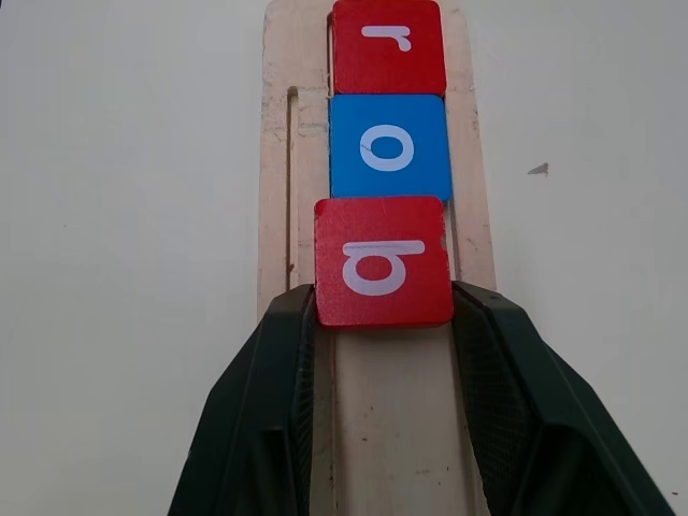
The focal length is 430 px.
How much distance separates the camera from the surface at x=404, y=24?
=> 11.3 cm
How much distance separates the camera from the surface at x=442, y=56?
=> 11.2 cm
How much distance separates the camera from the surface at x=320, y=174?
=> 11.2 cm
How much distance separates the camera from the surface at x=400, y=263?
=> 9.2 cm
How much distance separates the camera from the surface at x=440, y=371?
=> 9.7 cm
